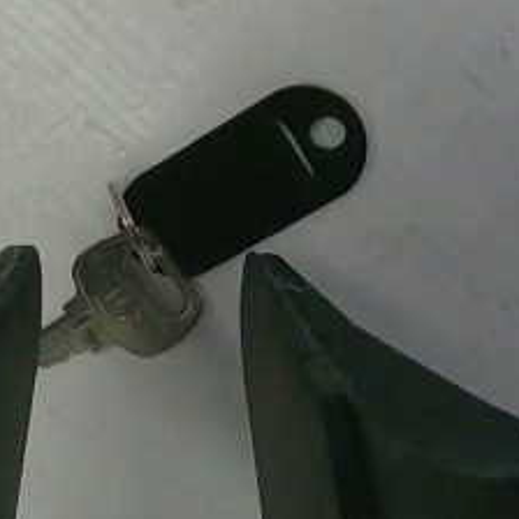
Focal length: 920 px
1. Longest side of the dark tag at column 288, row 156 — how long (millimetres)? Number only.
43
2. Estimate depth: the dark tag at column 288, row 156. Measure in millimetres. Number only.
161
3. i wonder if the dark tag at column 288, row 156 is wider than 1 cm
Yes
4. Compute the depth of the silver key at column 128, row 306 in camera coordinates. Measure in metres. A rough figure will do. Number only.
0.17
